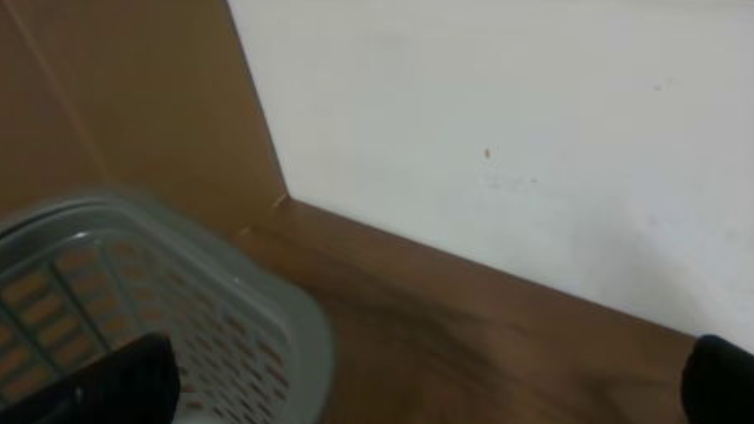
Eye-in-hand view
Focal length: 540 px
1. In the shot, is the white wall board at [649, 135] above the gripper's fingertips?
Yes.
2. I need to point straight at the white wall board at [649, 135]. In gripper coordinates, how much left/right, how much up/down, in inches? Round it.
Move 8 in to the right and 4 in down.
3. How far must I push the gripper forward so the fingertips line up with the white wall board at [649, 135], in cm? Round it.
About 37 cm.
